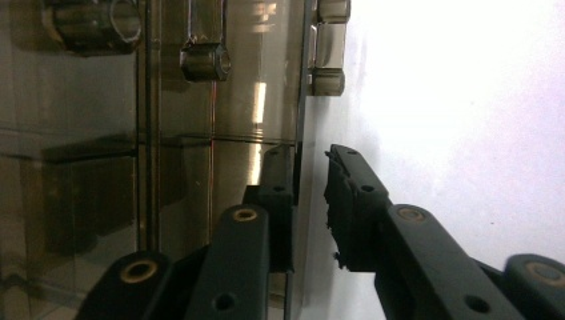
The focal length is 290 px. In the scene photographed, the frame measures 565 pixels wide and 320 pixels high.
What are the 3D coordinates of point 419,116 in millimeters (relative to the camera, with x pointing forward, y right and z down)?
(114, 54, -17)

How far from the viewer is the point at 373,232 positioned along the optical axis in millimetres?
73

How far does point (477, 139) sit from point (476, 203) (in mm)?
25

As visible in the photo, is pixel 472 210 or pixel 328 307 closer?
pixel 472 210

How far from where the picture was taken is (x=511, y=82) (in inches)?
4.10

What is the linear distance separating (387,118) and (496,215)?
0.056 meters

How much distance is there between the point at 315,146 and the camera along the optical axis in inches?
4.68

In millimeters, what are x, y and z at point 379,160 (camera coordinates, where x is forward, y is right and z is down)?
(120, 40, 0)

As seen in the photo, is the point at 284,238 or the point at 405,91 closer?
the point at 284,238

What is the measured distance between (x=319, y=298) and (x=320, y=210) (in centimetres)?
4.6

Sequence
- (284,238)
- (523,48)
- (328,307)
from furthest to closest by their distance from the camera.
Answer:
(328,307) > (523,48) > (284,238)

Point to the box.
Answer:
(100, 167)

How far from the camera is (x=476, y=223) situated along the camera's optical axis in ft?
0.371

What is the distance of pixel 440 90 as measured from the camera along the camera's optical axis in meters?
0.111

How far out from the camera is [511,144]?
10.6cm

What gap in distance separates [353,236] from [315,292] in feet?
0.247

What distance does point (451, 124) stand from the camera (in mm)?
111

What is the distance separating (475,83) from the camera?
0.351ft
